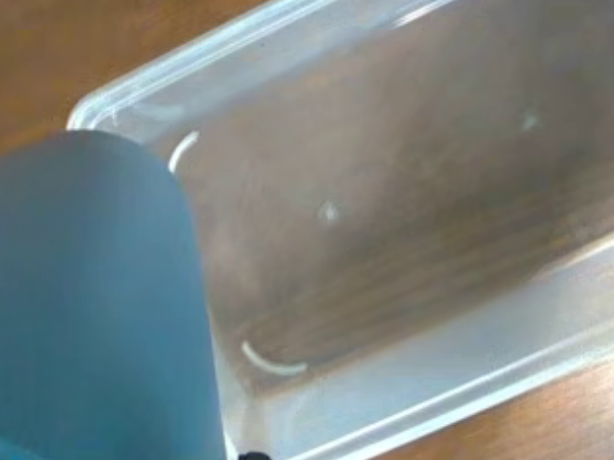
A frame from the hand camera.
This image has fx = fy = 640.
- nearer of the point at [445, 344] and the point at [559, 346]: The point at [559, 346].
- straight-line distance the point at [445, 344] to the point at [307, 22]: 0.193 metres.
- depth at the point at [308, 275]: 0.363 metres.
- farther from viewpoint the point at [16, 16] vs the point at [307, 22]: The point at [16, 16].
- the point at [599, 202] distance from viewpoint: 0.373 metres.
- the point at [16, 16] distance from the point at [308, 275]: 0.218 metres.
